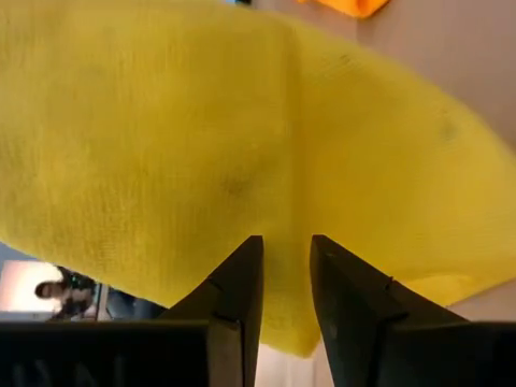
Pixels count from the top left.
* **remaining fingertip advance to the yellow towel seen at 140,129:** 2 centimeters
* **the yellow towel seen at 140,129 vertical displacement from gripper boresight, wrist camera:** 4 centimeters up
* **side offset from the fingertips to the yellow towel seen at 140,129:** 5 centimeters to the left
